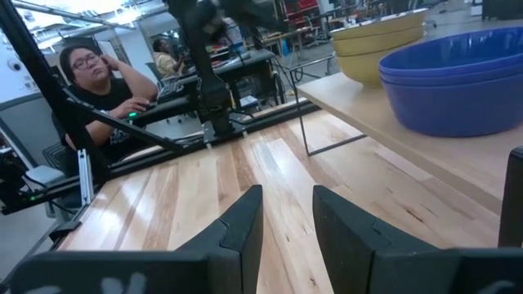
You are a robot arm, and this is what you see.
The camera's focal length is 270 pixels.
lateral delta fingertips to the top blue bowl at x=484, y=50
right: 19.2 cm

How far ahead of the fingertips, along the approach axis, is the top blue bowl?
16.1 cm

camera view, up or down, to get the fingers pointed at the top blue bowl
up

